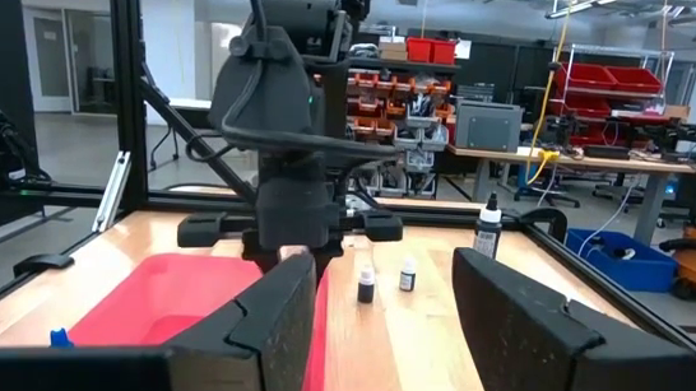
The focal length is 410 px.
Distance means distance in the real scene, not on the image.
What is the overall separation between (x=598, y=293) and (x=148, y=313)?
0.561 metres

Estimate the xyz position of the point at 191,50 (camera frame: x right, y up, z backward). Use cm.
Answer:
(-162.4, 151.2, -425.3)

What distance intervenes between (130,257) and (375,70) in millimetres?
1888

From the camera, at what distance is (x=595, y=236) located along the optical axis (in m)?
2.452

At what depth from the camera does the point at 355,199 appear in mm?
814

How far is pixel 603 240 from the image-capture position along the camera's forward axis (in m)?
2.448

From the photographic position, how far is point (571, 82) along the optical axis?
3.175 metres

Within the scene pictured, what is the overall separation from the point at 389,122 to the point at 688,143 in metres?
2.226

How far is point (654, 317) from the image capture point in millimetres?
484

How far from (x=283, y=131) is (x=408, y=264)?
34.8 centimetres

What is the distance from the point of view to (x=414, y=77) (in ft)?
7.183

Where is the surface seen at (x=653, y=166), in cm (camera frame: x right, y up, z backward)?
(160.1, 15.4, -216.6)

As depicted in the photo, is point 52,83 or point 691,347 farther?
point 52,83

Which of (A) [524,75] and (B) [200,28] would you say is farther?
(B) [200,28]

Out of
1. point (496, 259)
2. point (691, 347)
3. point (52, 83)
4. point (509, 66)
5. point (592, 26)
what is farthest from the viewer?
point (592, 26)

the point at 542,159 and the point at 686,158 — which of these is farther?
the point at 686,158

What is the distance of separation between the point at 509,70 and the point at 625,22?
180.9 centimetres

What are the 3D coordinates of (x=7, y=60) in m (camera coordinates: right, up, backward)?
(-1.658, 0.657, -1.966)

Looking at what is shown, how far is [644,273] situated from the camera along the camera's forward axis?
86.41 inches

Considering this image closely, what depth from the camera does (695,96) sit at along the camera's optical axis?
166.72 inches

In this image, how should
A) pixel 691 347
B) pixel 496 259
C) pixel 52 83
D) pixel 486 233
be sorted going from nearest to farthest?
pixel 691 347
pixel 486 233
pixel 496 259
pixel 52 83

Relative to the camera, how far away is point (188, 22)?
419.4 cm

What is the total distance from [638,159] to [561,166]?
0.575 m
